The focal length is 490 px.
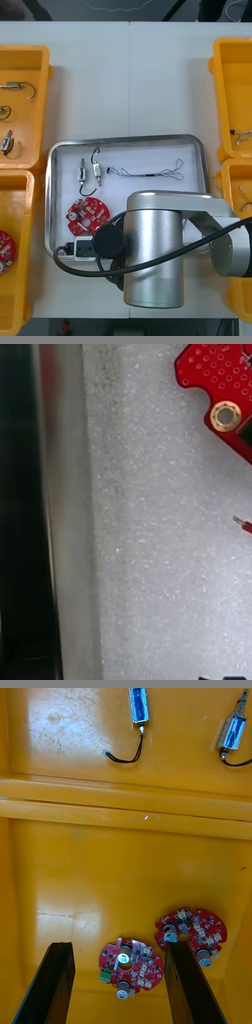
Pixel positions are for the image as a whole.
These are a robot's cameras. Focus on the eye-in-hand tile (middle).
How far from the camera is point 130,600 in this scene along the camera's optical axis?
0.386 feet

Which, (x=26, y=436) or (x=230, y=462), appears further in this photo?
(x=230, y=462)

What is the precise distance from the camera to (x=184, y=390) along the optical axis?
0.328 ft

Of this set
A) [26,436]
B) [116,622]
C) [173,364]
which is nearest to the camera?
[26,436]

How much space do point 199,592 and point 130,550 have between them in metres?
0.019

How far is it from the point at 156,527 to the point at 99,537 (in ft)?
0.042

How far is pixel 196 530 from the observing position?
4.40 inches

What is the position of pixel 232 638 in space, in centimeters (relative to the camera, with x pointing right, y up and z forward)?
(2.5, -3.0, 12.3)

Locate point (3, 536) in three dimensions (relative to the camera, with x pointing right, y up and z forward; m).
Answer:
(-0.020, -0.004, 0.079)

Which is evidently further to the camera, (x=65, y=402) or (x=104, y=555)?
(x=104, y=555)

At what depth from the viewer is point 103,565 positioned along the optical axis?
11.4 cm

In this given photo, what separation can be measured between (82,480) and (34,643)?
0.110ft

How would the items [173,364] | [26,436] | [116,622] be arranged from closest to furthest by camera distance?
[26,436] < [173,364] < [116,622]

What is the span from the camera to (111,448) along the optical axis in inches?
4.09

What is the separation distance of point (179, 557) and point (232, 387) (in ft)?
0.132

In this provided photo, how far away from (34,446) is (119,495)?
0.036 meters

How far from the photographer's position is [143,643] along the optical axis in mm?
122

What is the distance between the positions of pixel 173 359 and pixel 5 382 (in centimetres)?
4.1

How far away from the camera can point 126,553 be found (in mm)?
113

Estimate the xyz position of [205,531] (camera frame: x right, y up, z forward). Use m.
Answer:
(0.018, -0.004, 0.112)

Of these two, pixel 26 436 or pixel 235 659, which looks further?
pixel 235 659

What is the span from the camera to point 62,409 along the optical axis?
77 millimetres

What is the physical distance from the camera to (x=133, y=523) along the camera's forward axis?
0.363 feet
